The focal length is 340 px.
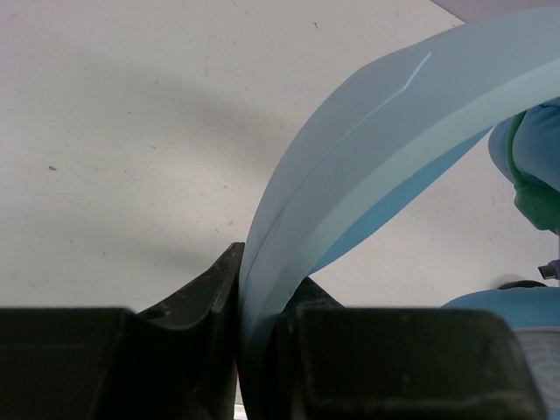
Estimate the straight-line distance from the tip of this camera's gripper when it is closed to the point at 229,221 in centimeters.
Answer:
27.7

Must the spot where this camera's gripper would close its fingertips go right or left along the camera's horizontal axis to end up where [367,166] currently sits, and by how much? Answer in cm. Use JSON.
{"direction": "right", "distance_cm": 2.5}

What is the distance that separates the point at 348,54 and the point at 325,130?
0.503 meters

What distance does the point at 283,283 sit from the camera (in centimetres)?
7.8

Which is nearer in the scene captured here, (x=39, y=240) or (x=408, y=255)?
(x=39, y=240)

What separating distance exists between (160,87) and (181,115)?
42mm

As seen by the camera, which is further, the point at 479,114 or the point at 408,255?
the point at 408,255

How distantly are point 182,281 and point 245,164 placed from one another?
164 millimetres

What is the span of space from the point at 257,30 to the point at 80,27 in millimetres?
220

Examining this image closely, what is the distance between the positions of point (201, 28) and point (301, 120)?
0.579ft

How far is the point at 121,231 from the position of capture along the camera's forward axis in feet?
1.232

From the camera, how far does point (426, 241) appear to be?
53.6cm

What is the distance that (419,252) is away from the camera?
1.732ft

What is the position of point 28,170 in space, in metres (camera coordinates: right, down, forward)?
(-0.253, -0.045, 0.350)

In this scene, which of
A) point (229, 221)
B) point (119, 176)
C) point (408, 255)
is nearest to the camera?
point (119, 176)

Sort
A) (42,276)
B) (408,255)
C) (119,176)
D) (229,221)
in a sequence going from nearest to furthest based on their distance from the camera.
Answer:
(42,276) < (119,176) < (229,221) < (408,255)

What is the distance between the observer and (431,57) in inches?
3.14

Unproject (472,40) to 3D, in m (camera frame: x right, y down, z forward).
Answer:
(0.044, -0.039, 0.076)

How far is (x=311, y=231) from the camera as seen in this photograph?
0.074m

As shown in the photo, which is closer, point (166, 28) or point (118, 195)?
point (118, 195)

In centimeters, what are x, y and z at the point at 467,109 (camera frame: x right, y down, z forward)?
(3.6, -1.9, 6.3)

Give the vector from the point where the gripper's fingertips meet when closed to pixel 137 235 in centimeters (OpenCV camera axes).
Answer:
(-14.6, 0.8, 23.2)

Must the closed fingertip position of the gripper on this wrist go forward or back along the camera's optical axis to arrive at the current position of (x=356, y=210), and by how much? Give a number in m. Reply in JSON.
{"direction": "back", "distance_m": 0.078}

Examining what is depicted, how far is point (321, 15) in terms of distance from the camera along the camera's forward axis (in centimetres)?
51.9

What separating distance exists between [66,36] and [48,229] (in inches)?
8.57

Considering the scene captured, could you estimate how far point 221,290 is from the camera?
9.3 cm

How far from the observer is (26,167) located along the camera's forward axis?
0.350 meters
